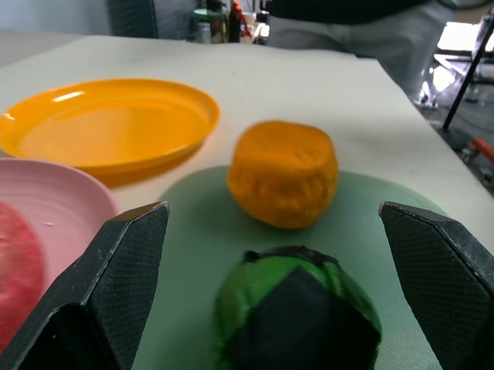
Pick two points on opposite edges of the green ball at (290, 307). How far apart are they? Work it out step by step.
Real span ≈ 5.6 cm
Edges: (214, 307), (374, 307)
Span in the image = 374 - 214 = 160 px
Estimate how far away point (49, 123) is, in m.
0.303
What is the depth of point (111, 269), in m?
0.063
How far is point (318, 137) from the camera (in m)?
0.190
